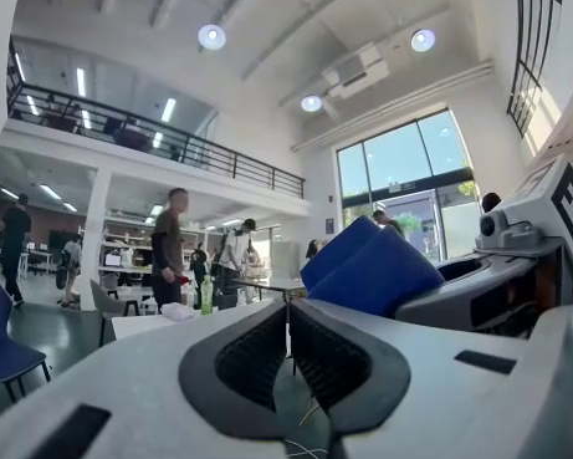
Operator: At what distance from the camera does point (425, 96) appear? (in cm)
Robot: About 335.8 cm from the camera.
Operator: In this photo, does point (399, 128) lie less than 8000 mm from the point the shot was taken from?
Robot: Yes.
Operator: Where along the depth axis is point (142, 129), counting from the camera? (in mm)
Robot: Close to 3048 mm.
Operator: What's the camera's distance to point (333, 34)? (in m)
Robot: 3.107 m or so.
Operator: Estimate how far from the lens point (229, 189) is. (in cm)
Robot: Its depth is about 403.7 cm.
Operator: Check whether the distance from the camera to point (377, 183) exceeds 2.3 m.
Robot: Yes.
